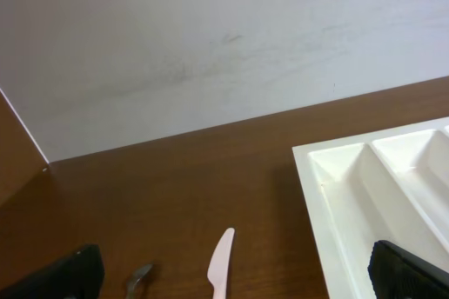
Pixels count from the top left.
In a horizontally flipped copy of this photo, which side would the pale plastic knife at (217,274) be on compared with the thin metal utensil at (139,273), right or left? Left.
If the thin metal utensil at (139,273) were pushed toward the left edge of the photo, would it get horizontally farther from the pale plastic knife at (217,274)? Yes.
